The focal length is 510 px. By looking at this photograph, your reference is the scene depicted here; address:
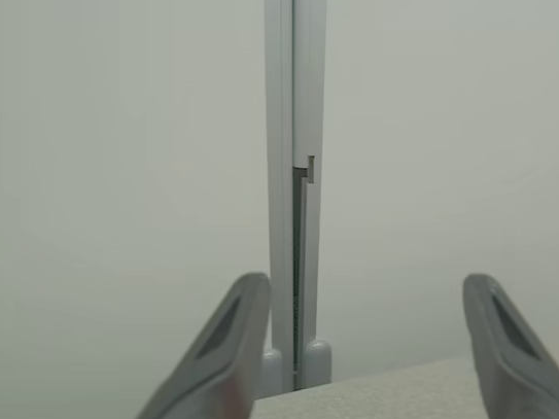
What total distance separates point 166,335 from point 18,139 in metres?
0.264

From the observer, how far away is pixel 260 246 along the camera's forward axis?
0.637 meters

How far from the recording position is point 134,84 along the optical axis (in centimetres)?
56.0

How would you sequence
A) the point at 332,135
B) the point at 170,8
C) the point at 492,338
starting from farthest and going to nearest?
1. the point at 332,135
2. the point at 170,8
3. the point at 492,338

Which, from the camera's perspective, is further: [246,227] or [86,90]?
[246,227]

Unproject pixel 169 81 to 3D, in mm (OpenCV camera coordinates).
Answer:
(-110, -130, 567)

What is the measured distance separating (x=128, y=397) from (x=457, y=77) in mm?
576

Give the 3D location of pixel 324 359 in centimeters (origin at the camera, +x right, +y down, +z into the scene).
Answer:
(6.3, 21.3, 69.9)

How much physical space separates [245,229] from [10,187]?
237 mm

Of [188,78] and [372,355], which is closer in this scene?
[188,78]

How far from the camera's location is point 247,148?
23.69 inches

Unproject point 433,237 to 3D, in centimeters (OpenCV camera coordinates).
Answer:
(21.8, 3.9, 68.9)

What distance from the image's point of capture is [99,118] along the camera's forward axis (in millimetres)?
561

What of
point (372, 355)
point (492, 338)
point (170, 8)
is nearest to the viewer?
point (492, 338)

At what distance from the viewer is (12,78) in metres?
0.537

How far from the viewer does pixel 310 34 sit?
0.585 m

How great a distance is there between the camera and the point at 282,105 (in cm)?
59.9

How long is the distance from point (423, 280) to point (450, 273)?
0.045 metres

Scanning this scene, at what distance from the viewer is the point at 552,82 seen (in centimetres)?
66.1

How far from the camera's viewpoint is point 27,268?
22.99 inches

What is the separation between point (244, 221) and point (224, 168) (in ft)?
0.223

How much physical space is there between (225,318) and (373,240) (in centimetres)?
59.5
